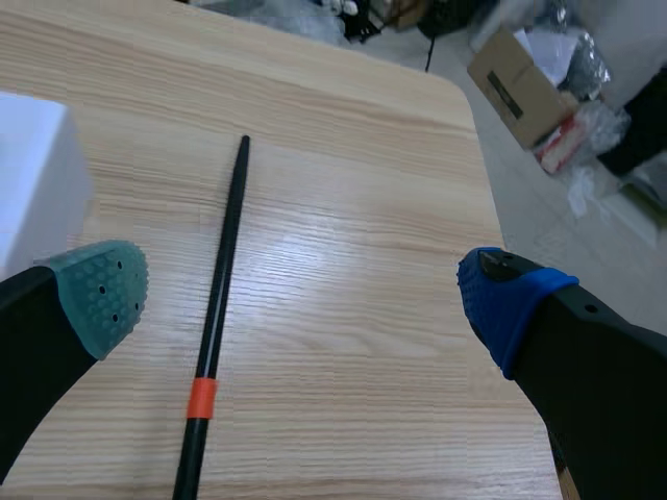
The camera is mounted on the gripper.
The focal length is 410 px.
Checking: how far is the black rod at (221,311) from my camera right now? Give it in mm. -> Approximately 252 mm
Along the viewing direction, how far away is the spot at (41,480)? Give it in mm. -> Approximately 198 mm
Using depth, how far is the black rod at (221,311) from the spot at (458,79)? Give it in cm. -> Approximately 201.4 cm
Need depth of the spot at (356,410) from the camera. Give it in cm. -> Approximately 26.6 cm
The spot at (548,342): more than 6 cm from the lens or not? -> Yes
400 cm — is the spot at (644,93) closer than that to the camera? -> Yes
